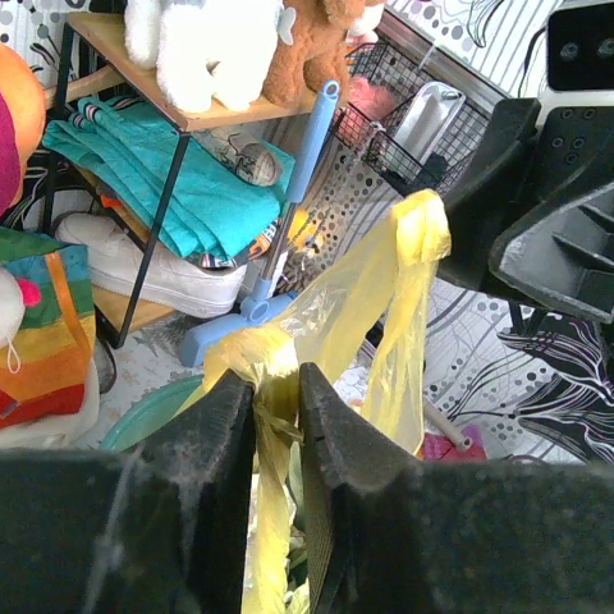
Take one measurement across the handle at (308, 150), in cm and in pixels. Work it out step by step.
Actual size ≈ 15.3 cm
Edge pixels: (291, 202), (333, 81)
Size in the image = √((333 − 291)² + (202 − 81)²) = 128 px
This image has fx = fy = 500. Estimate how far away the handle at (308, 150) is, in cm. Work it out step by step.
Distance = focal length × actual size ÷ size in the image = 500 × 15.3 ÷ 128 = 59.8 cm
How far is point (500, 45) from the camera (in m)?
0.700
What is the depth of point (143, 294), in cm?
74.8
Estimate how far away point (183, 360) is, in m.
0.747
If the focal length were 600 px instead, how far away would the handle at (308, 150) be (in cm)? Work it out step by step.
Distance = focal length × actual size ÷ size in the image = 600 × 15.3 ÷ 128 = 71.7 cm
